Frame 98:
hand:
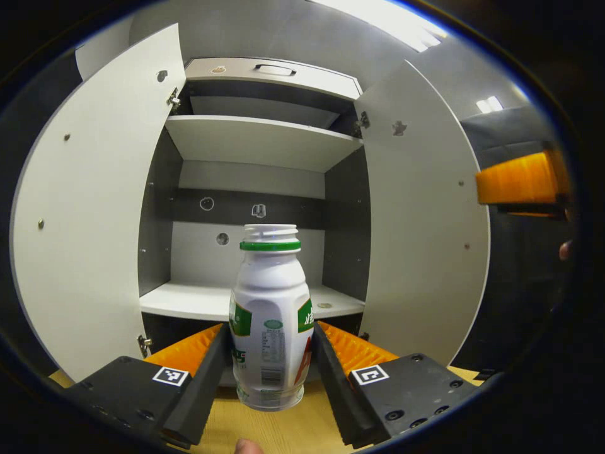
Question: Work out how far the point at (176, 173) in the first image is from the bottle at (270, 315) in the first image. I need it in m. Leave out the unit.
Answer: 0.584

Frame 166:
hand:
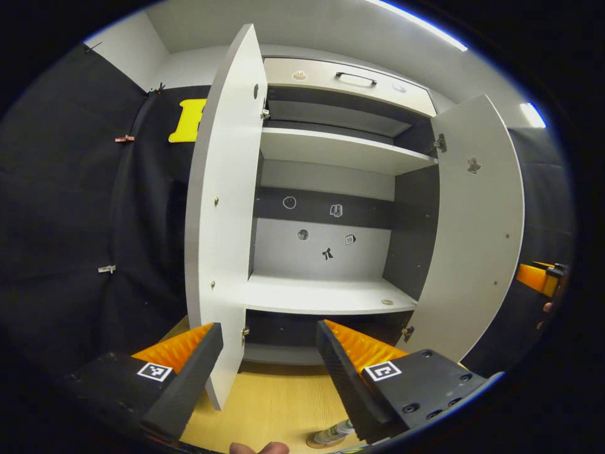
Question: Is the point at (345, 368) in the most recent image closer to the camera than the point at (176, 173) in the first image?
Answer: yep

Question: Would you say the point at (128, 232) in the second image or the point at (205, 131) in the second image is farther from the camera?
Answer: point at (128, 232) in the second image

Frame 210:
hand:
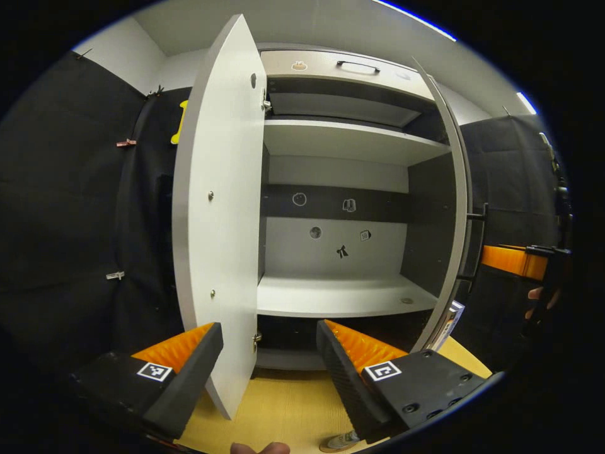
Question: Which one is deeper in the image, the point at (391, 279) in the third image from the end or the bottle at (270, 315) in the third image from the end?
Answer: point at (391, 279) in the third image from the end

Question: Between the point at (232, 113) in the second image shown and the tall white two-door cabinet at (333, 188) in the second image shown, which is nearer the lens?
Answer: point at (232, 113) in the second image shown

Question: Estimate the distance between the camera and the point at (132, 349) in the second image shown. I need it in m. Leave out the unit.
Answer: 0.610

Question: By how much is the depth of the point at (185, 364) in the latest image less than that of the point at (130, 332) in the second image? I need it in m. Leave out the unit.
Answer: 0.559

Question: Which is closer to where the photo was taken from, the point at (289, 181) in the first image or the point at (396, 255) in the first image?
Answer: point at (396, 255) in the first image

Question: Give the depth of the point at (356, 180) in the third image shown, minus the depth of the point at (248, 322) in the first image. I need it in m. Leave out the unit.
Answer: 0.555

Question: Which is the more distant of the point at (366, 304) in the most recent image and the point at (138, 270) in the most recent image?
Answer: point at (138, 270) in the most recent image

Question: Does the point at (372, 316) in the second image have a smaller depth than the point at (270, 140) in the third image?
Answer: nope

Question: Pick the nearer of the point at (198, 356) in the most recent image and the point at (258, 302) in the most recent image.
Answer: point at (198, 356) in the most recent image

